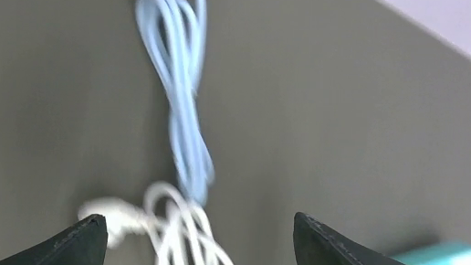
What side-to-side motion aligns the claw with the pale blue power strip? 0.287 metres to the right.
Is the pale blue power strip still farther away than 0.05 metres along the line the tool tip is pointing? Yes.
